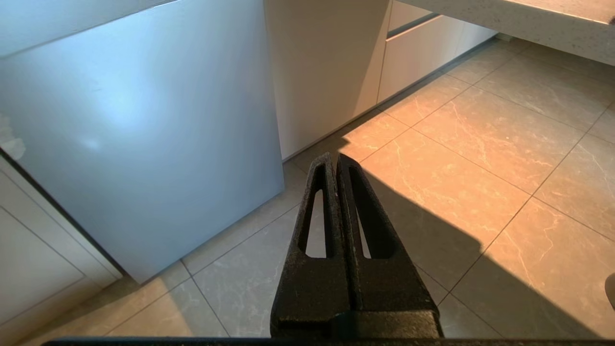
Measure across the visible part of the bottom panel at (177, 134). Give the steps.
Actual size ≈ 59.6 cm
Endpoints: (37, 181), (273, 103)
Size in the image = √((273 - 37)² + (181 - 103)²) = 249 px
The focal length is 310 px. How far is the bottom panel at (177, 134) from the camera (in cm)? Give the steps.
Depth = focal length · actual size / size in the image = 310 · 59.6 / 249 = 74.2 cm
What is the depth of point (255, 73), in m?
0.855
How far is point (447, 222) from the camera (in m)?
1.150
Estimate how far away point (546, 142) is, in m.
1.415
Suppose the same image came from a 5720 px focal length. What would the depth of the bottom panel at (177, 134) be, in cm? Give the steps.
Depth = focal length · actual size / size in the image = 5720 · 59.6 / 249 = 1369.1 cm
